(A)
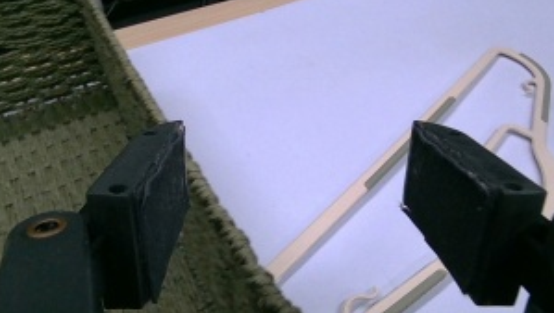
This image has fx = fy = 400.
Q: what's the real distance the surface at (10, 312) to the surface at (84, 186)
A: approx. 27.6 cm
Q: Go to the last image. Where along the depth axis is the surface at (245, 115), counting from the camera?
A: approx. 37.7 cm
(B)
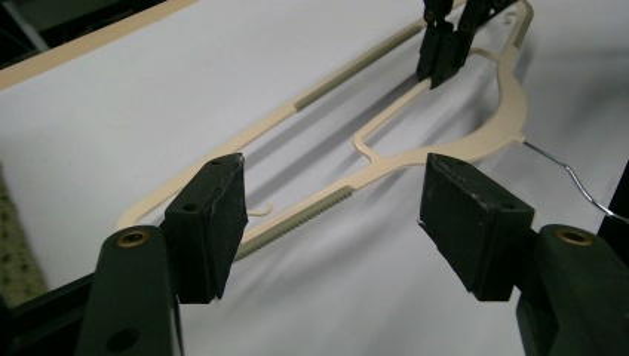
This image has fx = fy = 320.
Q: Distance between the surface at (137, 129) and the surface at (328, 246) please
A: approx. 20.4 cm
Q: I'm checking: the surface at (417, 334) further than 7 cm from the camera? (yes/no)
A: yes
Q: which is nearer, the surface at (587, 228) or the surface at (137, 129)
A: the surface at (587, 228)
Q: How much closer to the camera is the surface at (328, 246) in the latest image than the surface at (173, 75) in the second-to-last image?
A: 22.7 cm
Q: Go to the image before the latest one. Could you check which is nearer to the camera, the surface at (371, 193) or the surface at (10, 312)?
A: the surface at (10, 312)
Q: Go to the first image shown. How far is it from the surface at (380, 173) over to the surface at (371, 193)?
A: approx. 2.2 cm
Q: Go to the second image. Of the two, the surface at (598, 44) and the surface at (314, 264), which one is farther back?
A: the surface at (598, 44)
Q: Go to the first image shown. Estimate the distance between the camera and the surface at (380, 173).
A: approx. 32.1 cm
